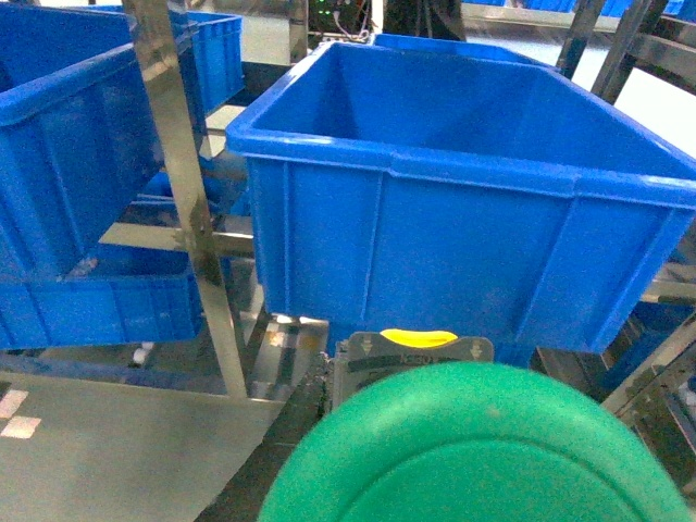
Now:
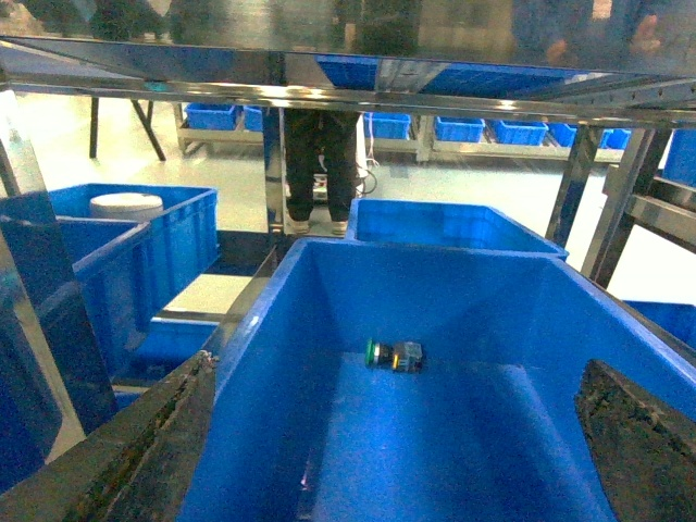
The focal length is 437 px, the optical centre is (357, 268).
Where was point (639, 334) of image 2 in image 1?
[596, 101]
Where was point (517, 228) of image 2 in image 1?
[522, 60]
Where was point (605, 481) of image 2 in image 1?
on the gripper
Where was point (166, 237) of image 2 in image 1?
[203, 50]
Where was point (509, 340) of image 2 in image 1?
[500, 145]
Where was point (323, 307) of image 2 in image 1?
[344, 107]
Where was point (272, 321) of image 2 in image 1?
[311, 80]
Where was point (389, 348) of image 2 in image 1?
hidden
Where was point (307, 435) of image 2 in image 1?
hidden
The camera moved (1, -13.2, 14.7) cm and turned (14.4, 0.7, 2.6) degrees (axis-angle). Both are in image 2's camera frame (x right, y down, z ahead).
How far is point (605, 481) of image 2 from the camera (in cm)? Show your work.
In image 1: it moves with the camera, so can't triangulate
Estimated depth ≈ 8.8 cm
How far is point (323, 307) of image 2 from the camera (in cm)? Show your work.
In image 1: (344, 107)
Lens distortion: small
Corrected for the turn = (344, 107) rotated by (-14.4, -0.7, -2.6) degrees = (335, 224)
Disparity in y = 224 − 307 = -83 px
Pixels from centre = 224 − 268 = -44 px
Depth = (focal length × move down − pixels from centre × move ahead) ÷ disparity = (437 × (-13.2) − (-44) × 14.7) ÷ (-83) = (-5768.4 − (-646.8)) ÷ (-83) = -5121.6 ÷ (-83) = 61.7 cm
